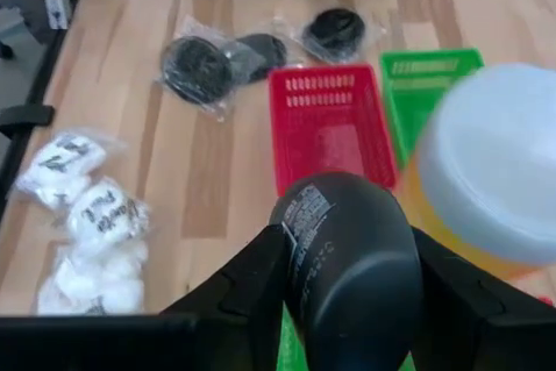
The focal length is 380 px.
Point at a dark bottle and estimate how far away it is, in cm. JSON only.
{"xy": [354, 299], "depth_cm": 7.3}
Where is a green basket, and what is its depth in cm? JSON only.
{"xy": [421, 73], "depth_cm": 42.5}
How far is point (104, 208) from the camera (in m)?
0.348
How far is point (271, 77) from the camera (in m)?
0.405
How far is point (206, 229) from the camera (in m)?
0.382
